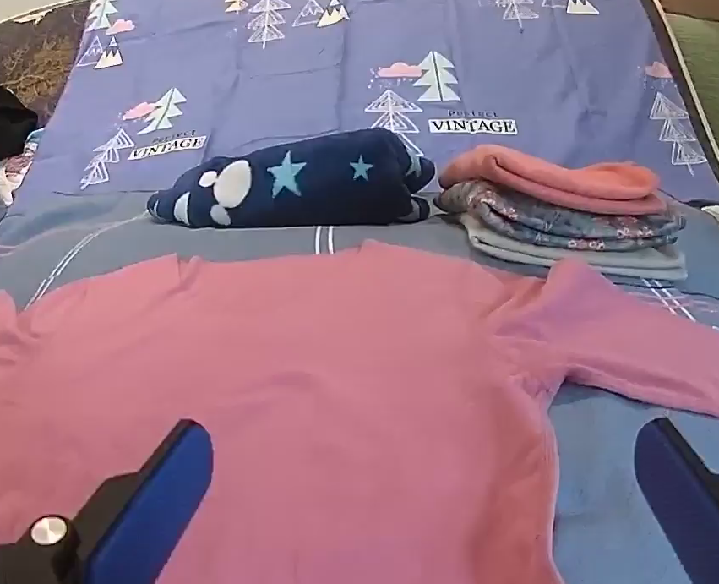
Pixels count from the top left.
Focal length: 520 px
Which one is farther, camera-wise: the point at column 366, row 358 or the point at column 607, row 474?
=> the point at column 366, row 358
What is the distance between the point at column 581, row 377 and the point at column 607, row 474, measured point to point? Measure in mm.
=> 76 mm
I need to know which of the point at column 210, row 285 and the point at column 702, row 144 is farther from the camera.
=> the point at column 702, row 144
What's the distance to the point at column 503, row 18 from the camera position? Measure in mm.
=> 1037 mm
